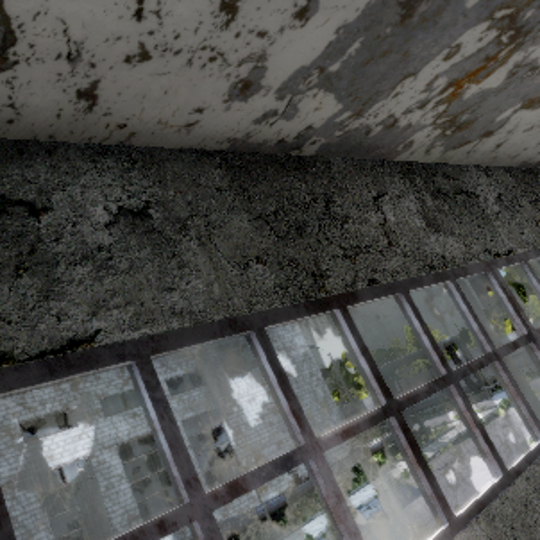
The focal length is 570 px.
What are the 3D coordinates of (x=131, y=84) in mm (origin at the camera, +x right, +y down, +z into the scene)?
(-1105, -1447, 4405)

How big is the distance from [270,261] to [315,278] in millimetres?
598

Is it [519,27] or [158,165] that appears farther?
[519,27]

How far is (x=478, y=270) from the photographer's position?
876 cm

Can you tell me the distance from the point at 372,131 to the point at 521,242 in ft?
14.5

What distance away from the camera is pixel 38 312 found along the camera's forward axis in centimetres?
372

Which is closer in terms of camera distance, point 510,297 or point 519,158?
point 510,297

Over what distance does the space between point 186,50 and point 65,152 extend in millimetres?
1286

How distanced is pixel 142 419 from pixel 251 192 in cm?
2711

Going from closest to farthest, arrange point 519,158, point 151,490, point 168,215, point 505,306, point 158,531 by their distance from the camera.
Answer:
point 158,531
point 168,215
point 505,306
point 519,158
point 151,490

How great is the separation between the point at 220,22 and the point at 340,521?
3980 mm

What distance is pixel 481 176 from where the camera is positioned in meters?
10.8

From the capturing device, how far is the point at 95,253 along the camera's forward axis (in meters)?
4.28

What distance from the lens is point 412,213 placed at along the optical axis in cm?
822

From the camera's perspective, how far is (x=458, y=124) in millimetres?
8574

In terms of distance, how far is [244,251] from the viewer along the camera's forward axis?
5.45 metres

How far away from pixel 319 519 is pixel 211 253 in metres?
24.0

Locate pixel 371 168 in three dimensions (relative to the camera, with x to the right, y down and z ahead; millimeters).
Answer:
(1332, -1381, 8099)

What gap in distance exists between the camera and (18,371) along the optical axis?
11.4ft

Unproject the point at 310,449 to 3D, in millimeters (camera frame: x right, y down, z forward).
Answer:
(306, 1497, 4799)

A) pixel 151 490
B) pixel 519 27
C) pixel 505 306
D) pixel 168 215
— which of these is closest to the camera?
pixel 168 215

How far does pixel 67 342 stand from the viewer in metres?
3.75

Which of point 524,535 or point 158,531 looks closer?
point 158,531
